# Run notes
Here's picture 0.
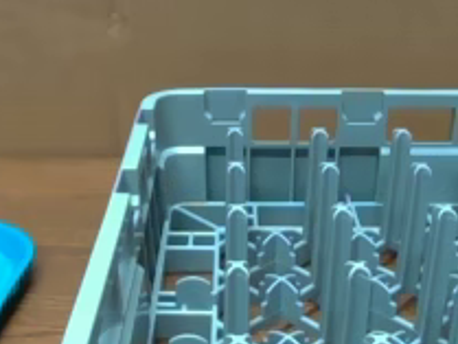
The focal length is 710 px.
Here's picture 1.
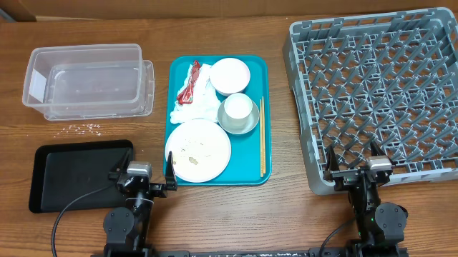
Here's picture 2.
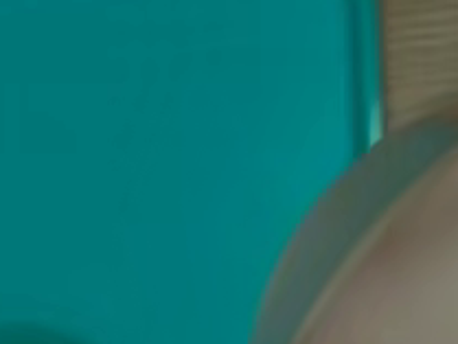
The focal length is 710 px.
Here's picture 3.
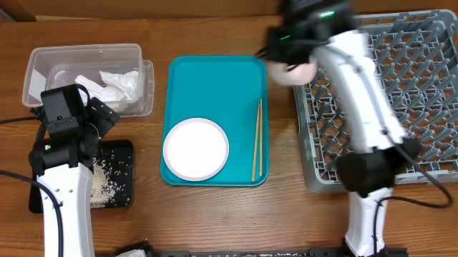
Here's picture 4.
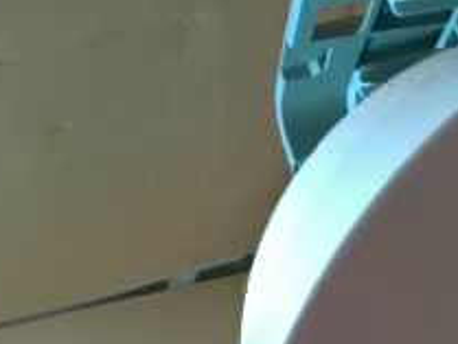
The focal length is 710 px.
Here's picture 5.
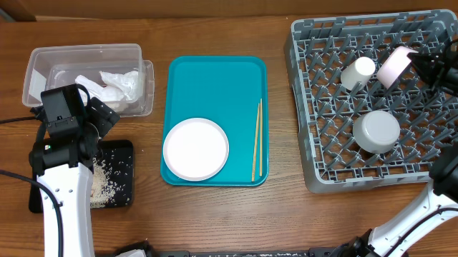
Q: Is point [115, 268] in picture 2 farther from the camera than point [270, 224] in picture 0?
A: No
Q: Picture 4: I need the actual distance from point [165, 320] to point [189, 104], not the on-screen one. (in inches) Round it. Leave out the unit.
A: 30
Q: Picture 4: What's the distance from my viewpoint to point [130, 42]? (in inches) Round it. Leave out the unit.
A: 20
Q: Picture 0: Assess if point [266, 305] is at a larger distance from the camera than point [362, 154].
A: No
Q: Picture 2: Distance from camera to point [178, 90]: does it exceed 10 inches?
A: Yes
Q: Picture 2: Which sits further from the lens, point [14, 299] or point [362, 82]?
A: point [14, 299]
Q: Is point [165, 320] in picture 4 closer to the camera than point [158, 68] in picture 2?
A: No
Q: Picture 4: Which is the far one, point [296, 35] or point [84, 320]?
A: point [84, 320]
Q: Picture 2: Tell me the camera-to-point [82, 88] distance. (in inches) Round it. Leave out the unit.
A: 15
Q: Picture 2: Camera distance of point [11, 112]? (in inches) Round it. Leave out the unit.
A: 16
